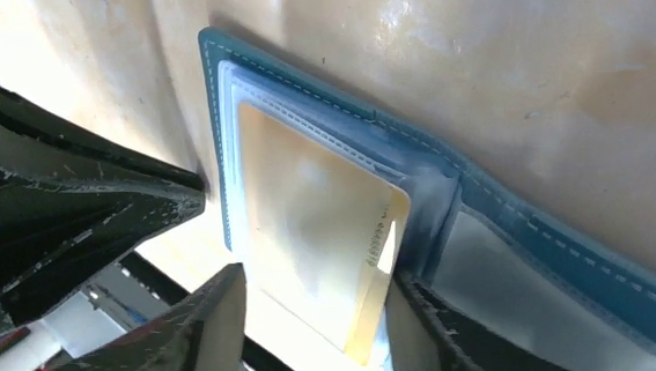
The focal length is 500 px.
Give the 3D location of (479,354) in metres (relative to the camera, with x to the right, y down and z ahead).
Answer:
(0.025, 0.028, 0.082)

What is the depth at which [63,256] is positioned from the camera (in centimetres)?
16.6

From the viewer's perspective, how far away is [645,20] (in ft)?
0.256

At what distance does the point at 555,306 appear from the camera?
0.119 meters

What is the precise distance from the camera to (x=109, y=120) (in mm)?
231

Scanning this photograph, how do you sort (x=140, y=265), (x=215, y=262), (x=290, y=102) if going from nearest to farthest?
(x=290, y=102) → (x=215, y=262) → (x=140, y=265)

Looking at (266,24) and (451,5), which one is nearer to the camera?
(451,5)

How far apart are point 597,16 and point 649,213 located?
0.039 metres

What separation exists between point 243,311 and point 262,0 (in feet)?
0.287

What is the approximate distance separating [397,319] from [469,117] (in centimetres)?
6.1

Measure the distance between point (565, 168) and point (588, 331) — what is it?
4.4 cm

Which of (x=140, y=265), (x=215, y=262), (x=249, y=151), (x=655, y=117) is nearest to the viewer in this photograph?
(x=655, y=117)

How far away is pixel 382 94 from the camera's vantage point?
12.0 centimetres

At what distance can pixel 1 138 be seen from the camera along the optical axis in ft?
0.418

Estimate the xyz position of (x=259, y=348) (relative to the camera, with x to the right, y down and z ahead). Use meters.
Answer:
(-0.039, 0.094, 0.286)

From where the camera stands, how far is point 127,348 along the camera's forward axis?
0.273 ft

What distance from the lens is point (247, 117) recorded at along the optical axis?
0.499 feet

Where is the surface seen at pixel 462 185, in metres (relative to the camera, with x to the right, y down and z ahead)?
(0.031, 0.000, 0.117)

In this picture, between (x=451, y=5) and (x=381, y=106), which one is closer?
(x=451, y=5)

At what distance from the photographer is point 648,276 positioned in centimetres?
9.9

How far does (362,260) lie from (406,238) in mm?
22

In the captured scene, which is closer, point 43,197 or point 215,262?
point 43,197

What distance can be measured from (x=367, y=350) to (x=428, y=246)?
0.064 m
